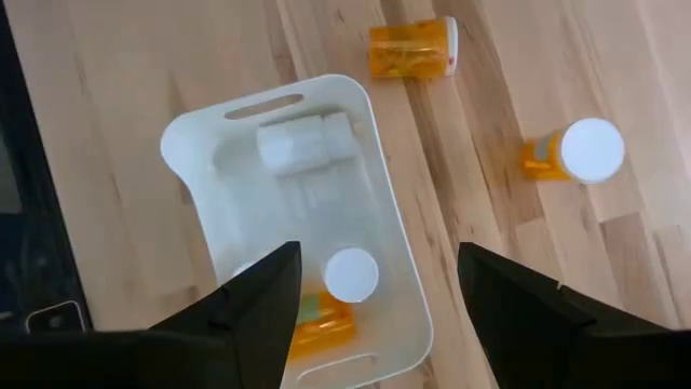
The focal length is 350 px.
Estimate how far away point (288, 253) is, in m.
0.095
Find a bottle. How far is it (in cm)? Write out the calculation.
Location: (325, 327)
Endpoints: (308, 295), (324, 349)
Size in pixels = √((324 − 308)² + (349 − 295)²) = 56 px
Physical size ≈ 4.2 cm
Depth = focal length × physical size / size in pixels = 350 × 4.2 / 56 = 26.2 cm
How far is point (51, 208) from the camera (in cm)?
30.1
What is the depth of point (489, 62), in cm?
31.1
